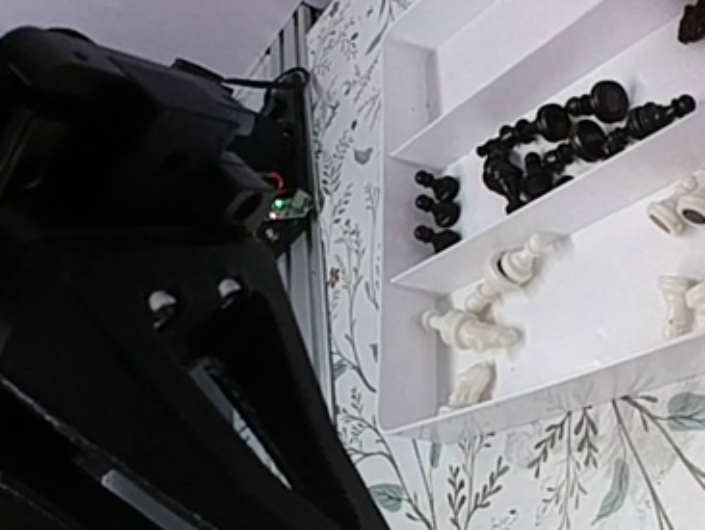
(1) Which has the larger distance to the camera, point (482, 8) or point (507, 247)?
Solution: point (482, 8)
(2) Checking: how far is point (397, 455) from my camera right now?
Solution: 333 mm
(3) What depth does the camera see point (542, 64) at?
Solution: 299 mm
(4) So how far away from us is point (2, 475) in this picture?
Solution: 92 mm
